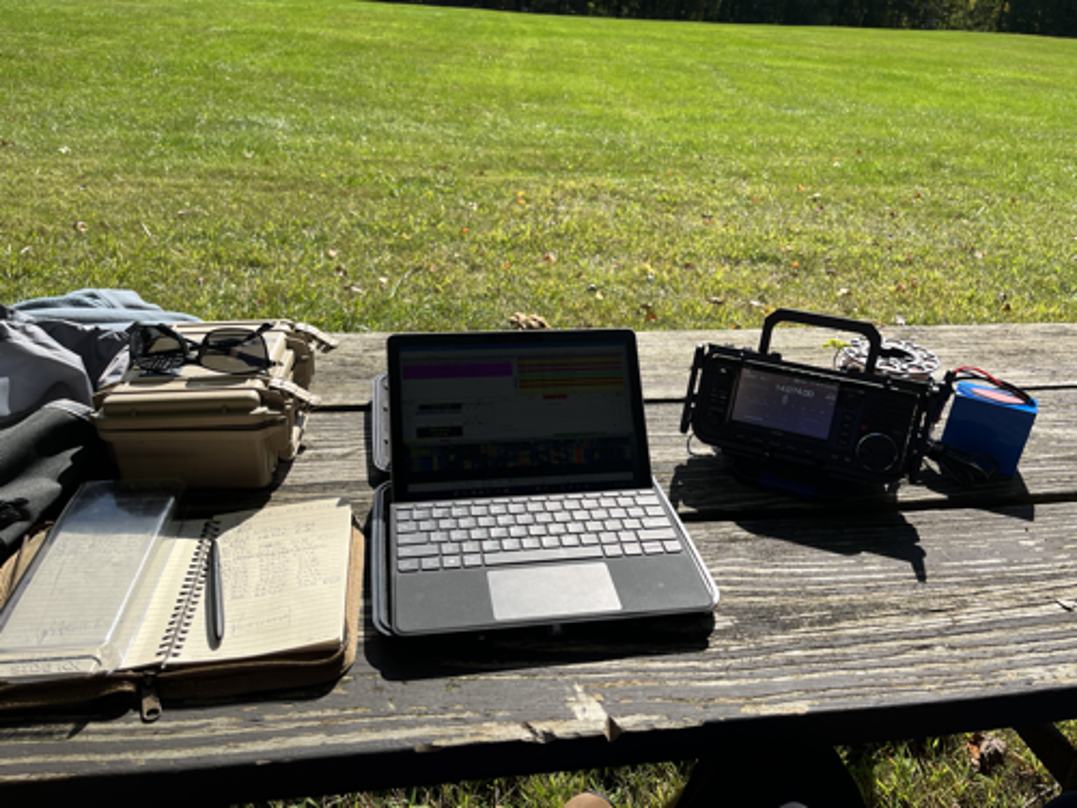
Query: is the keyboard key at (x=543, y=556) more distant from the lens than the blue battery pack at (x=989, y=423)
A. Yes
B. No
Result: B
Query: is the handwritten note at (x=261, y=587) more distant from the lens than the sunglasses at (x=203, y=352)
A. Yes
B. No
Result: B
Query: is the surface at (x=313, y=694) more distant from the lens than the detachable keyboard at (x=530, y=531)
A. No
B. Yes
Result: A
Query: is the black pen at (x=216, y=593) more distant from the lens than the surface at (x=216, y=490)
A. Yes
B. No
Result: B
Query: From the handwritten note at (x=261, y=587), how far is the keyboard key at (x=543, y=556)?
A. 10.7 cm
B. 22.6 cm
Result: B
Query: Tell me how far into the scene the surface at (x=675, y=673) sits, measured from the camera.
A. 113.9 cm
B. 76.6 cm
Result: B
